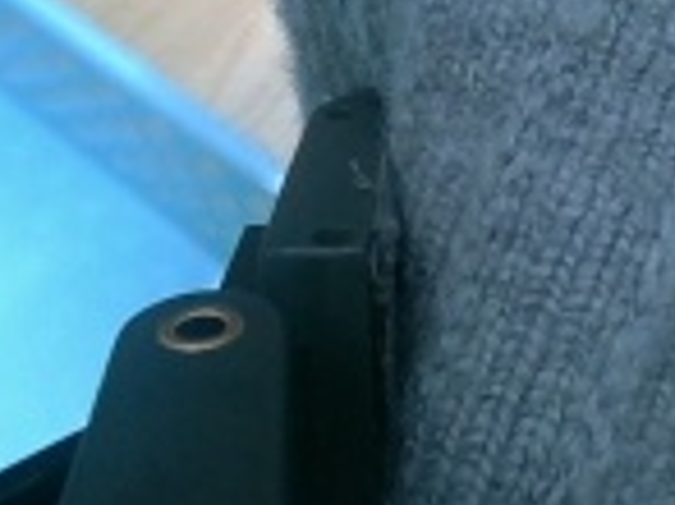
Work out how far the grey knit at (548, 208) is from the camera's viewpoint. [metres] Return JSON.
Answer: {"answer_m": 0.075}
What's the z-distance of the surface at (268, 34) from the camera, in metres? Return JSON.
Answer: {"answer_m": 0.308}
Q: distance between the surface at (346, 337) and the grey knit at (548, 208), in metres? Return JSON.
Answer: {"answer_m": 0.018}
Kindly provide the distance between the surface at (415, 369) and the surface at (153, 20). [metres] Return JSON.
Answer: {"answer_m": 0.256}
